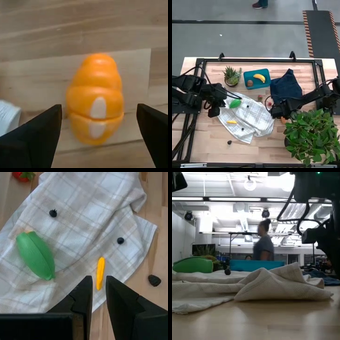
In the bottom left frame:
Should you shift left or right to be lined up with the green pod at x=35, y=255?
left

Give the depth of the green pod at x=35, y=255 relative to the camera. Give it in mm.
roughly 241 millimetres

